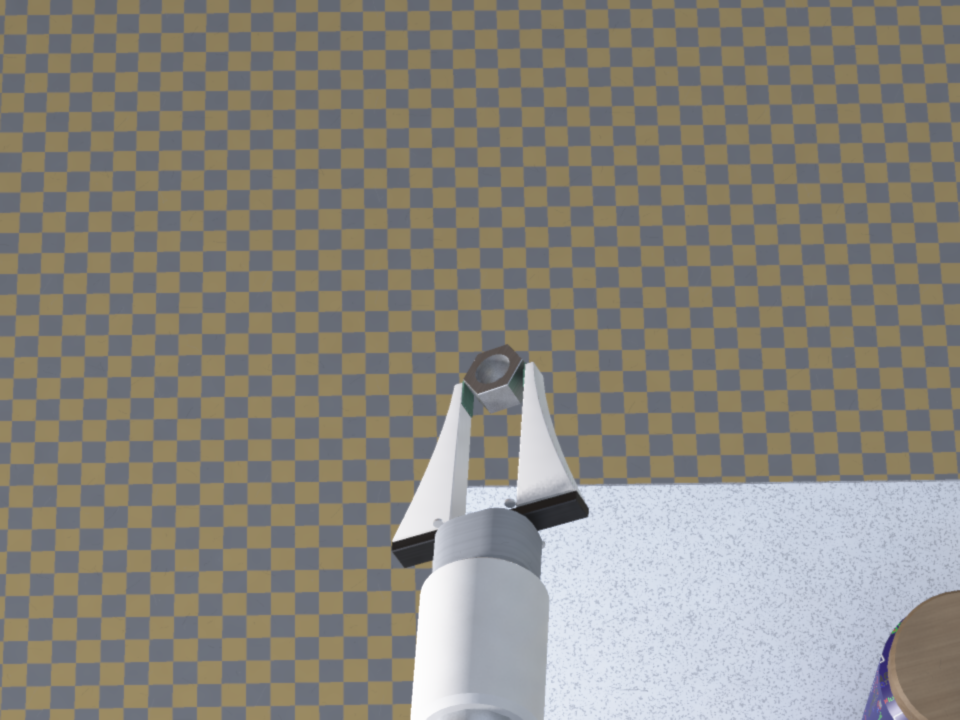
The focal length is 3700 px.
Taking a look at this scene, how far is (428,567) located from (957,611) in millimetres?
966

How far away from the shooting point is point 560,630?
1.91m

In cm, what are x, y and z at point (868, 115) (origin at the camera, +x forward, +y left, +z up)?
(289.0, -30.3, 19.1)

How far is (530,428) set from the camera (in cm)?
161.3

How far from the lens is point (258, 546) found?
2.73 metres

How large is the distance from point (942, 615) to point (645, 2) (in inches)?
47.81

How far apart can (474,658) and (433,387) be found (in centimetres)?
127.9

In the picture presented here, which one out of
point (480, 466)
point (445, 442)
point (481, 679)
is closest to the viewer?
point (481, 679)

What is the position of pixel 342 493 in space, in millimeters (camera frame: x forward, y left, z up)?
(2744, 102, -99)

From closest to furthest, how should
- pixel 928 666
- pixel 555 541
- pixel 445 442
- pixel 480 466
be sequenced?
pixel 445 442 → pixel 928 666 → pixel 555 541 → pixel 480 466

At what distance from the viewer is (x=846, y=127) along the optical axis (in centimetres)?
288.5

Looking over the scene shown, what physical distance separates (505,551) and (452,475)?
70 mm

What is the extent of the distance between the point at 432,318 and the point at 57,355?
11.20 inches

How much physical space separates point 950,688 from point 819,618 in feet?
0.50

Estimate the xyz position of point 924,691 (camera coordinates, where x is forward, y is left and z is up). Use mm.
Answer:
(1774, -213, -159)

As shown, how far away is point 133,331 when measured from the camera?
2800 mm

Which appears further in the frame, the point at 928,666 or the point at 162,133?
the point at 162,133

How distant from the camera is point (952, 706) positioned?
1.77 metres

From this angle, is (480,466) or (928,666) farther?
(480,466)

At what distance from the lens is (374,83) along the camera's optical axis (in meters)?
2.90

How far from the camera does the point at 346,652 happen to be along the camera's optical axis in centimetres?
269.0

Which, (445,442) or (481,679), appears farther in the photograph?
(445,442)

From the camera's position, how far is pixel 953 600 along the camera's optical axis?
179.5cm
